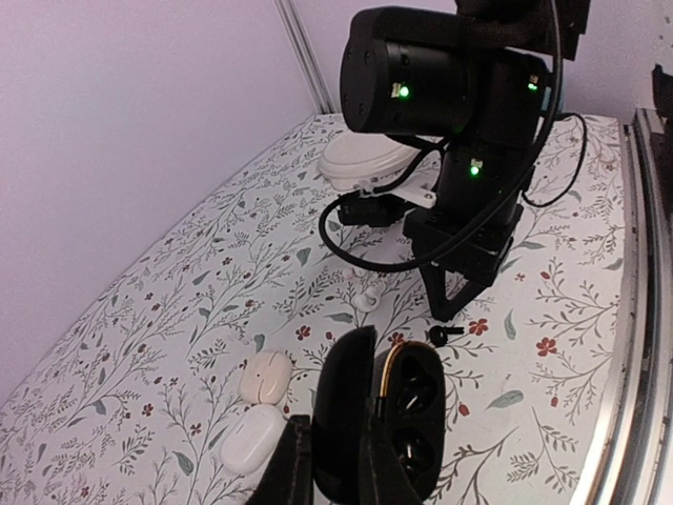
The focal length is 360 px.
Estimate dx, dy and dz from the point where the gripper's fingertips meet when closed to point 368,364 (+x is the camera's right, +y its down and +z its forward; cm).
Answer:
(0.9, -2.1, -0.3)

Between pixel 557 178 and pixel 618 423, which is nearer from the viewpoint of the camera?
pixel 618 423

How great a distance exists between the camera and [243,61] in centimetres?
70.2

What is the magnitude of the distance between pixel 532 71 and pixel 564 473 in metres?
0.252

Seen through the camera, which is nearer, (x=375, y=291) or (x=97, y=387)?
(x=375, y=291)

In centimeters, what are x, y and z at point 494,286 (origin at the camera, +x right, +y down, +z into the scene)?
(15.1, 3.6, 31.2)

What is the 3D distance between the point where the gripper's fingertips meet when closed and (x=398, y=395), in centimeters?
2.1

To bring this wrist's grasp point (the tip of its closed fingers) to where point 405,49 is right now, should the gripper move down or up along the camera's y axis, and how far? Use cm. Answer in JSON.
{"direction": "up", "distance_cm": 14.5}

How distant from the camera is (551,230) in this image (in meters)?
0.336

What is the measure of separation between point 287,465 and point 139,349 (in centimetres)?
42.8

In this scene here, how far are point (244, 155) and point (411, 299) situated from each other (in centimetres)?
56.4

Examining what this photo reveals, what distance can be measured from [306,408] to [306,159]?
0.500m

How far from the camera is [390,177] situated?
52.5cm

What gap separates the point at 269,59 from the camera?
755 millimetres

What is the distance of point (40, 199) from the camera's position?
1.477 ft

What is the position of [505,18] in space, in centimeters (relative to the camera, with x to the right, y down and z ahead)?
(9.4, -12.6, 15.4)

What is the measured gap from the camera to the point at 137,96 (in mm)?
547

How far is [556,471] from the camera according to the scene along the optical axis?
175 mm

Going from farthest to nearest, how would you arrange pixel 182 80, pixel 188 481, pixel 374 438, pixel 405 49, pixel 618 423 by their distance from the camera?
pixel 182 80
pixel 188 481
pixel 618 423
pixel 405 49
pixel 374 438

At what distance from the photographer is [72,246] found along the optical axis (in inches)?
19.99

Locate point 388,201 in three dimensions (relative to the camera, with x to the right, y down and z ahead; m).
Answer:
(0.043, -0.037, 0.281)

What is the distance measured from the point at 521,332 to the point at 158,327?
42.6 cm

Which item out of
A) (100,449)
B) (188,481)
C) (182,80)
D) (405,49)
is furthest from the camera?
(182,80)

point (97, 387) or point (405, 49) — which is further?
point (97, 387)

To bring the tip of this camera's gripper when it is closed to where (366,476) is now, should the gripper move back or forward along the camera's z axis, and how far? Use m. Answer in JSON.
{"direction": "back", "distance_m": 0.030}

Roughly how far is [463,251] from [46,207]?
613mm

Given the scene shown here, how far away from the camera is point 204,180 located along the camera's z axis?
698 millimetres
